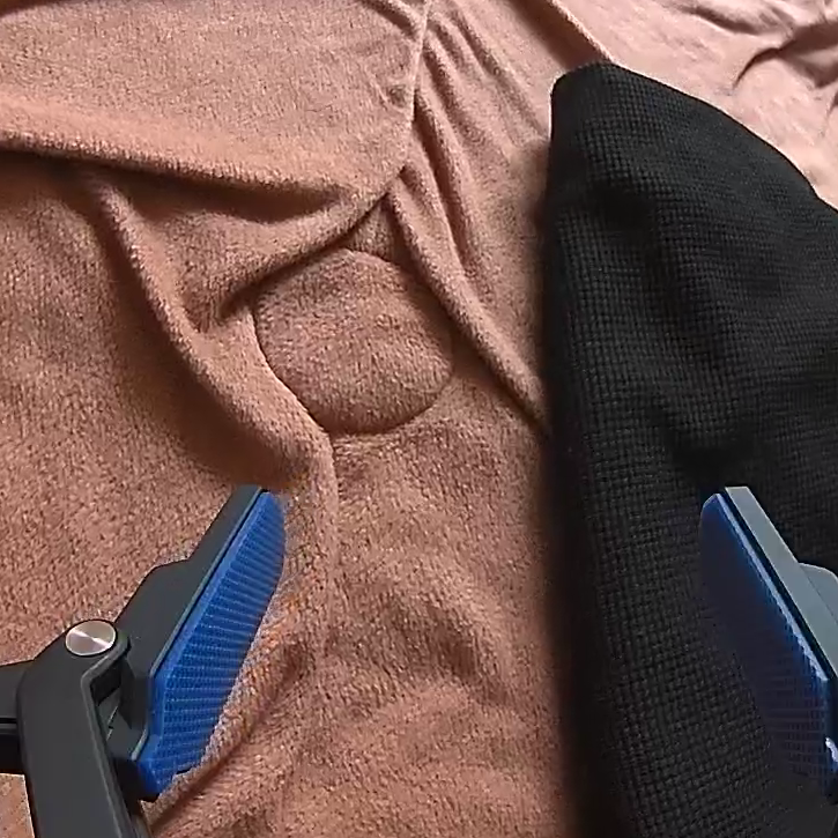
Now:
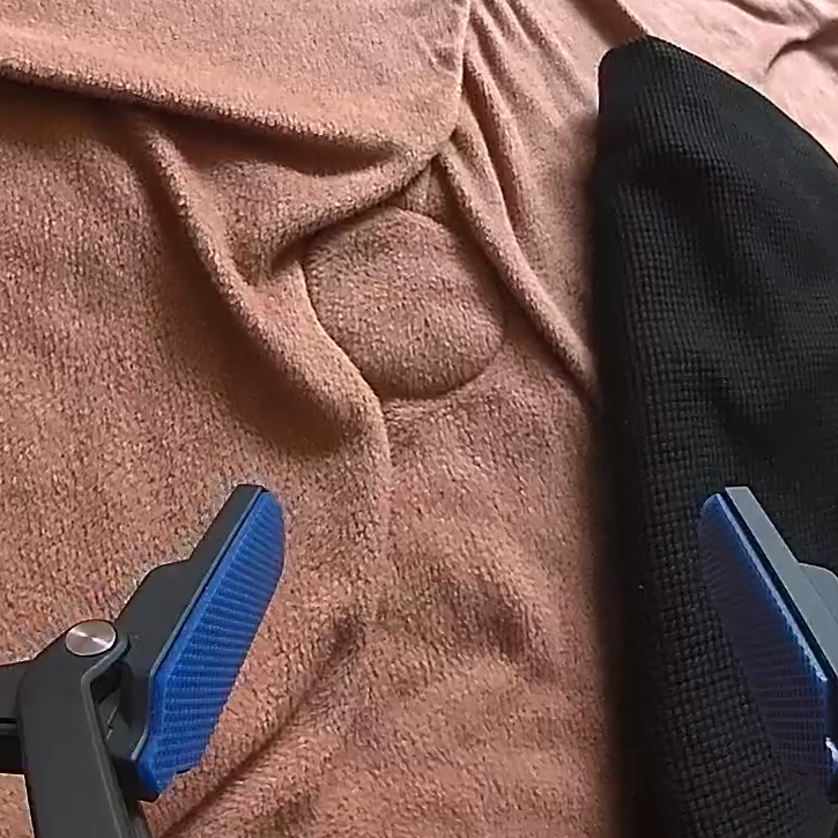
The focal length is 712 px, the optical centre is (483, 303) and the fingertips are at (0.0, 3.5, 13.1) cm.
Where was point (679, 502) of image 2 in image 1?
[628, 527]
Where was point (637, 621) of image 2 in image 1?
[589, 643]
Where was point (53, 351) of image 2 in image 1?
[21, 400]
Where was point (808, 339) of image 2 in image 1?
[763, 359]
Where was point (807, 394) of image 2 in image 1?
[762, 415]
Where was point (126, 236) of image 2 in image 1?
[84, 289]
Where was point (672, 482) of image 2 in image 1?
[618, 508]
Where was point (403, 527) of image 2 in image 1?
[352, 557]
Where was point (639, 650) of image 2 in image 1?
[593, 671]
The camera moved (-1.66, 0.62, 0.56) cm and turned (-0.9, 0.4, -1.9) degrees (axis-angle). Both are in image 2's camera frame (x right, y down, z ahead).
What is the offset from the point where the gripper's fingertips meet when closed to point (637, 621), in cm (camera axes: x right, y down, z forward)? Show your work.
Match in image 1: (589, 643)
Lens distortion: too large to triangulate
Depth by eye ≈ 16.6 cm
Right of the camera ≈ 3.9 cm
Down from the camera ≈ 8.1 cm
Offset = (right, down, depth) - fingertips = (3.9, 8.1, 16.6) - (0.0, 3.5, 13.1) = (3.9, 4.6, 3.5) cm
Is that point where the fingertips would close? no
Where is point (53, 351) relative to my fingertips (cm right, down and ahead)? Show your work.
Match in image 1: (21, 400)
Lens distortion: too large to triangulate
Depth by eye ≈ 13.1 cm
Right of the camera ≈ -9.1 cm
Down from the camera ≈ 1.0 cm
Offset = (right, down, depth) - fingertips = (-9.1, 1.0, 13.1) - (0.0, 3.5, 13.1) = (-9.1, -2.5, 0.0) cm
Is that point where the fingertips would close? no
